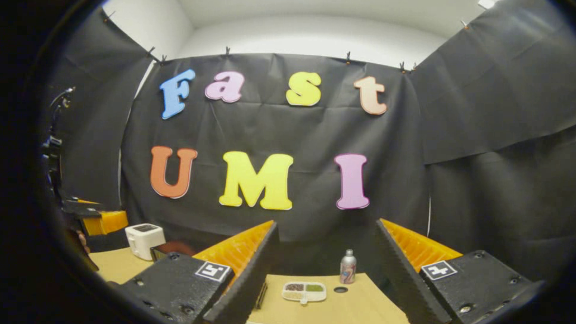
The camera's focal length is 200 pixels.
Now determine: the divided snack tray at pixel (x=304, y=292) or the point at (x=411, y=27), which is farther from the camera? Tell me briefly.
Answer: the point at (x=411, y=27)
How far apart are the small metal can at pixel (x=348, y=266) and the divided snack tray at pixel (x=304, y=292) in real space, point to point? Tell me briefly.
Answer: Around 8.3 inches, point to point.
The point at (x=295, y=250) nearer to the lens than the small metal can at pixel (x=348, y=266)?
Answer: No.
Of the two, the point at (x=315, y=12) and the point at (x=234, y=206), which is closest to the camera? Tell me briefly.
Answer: The point at (x=234, y=206), I think.
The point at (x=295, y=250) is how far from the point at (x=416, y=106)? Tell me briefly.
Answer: Roughly 44.4 inches.
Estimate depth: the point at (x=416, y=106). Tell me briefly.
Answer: That's 35.9 inches.
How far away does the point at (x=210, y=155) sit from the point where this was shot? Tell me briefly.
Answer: It's roughly 36.9 inches from the lens.
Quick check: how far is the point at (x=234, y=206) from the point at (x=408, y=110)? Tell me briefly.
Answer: About 44.2 inches, straight-line.
